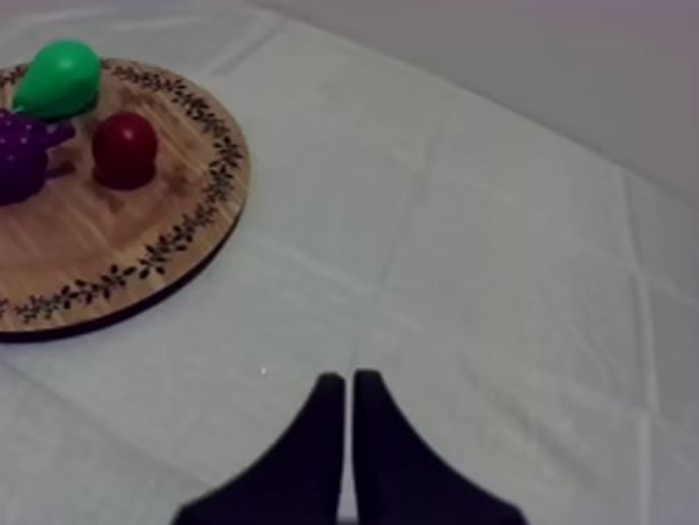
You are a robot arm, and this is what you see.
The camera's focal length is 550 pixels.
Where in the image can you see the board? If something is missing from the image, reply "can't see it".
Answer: (123, 265)
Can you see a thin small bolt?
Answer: no
